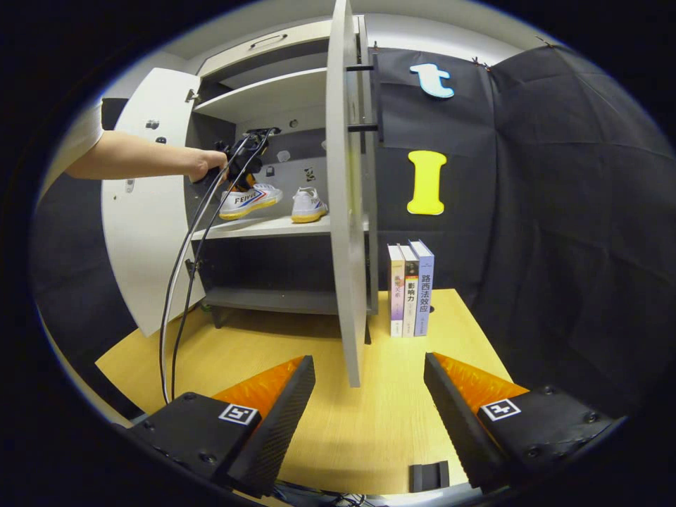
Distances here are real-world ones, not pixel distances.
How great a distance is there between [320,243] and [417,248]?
1.140 ft

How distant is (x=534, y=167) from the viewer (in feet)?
1.670

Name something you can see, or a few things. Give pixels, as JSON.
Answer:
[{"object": "table", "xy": [364, 429]}]

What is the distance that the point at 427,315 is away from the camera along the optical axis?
52.1 cm

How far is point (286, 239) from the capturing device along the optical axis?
2.593ft

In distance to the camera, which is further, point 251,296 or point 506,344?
point 506,344

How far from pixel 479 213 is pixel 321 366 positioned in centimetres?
89.1

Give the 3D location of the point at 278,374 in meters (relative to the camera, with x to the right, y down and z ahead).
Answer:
(-0.038, 0.082, 0.113)

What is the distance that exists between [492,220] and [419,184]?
0.400 meters

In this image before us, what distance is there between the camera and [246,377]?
0.408m

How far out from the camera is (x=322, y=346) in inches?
20.30

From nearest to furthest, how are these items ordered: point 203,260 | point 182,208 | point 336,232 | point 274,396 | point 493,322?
point 274,396, point 336,232, point 182,208, point 203,260, point 493,322

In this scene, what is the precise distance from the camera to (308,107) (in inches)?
24.06

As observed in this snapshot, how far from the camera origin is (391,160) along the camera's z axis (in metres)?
0.766

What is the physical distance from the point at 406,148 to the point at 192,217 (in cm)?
78.7

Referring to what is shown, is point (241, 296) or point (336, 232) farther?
point (241, 296)

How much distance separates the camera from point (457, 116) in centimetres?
68.5

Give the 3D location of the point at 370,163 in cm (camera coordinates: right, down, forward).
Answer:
(5.5, -19.0, 38.3)
